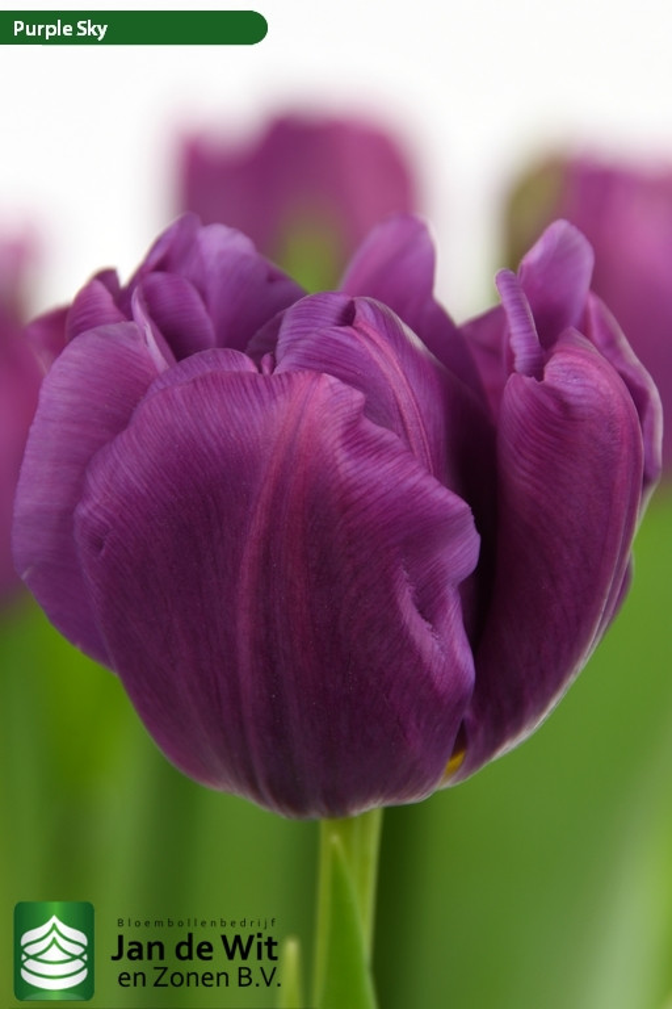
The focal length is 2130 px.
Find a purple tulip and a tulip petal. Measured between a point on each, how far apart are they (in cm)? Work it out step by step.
Purple tulip: pixel (335, 506), depth: about 25.7 cm
Tulip petal: pixel (281, 593), depth: about 26.2 cm
Difference across the image: about 1.3 cm
Depth difference = 26.2 - 25.7 = 0.5 cm
Distance = sqrt(difference across the image^2 + depth difference^2) = sqrt(1.3^2 + 0.5^2) = 1.4 cm
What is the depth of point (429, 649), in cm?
26.3
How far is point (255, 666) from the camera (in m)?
0.27
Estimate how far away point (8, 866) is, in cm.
39.1
